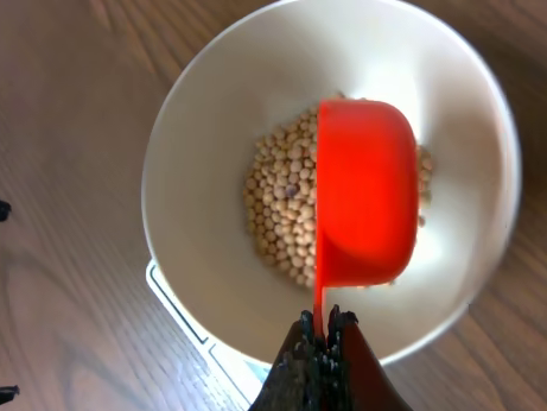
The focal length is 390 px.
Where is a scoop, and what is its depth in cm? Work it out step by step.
Position in the image: (368, 197)
Opposite edges: (316, 217), (416, 219)
Span in the image = √((416 - 316)² + (219 - 217)²) = 100 px
Actual span ≈ 2.6 cm
Depth = focal length · actual span / span in the image = 390 · 2.6 / 100 = 10.1 cm
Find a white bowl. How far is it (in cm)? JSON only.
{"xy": [310, 48], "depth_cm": 20.1}
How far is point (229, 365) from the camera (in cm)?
26.7
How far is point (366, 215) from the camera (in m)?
0.095
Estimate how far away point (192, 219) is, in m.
0.204
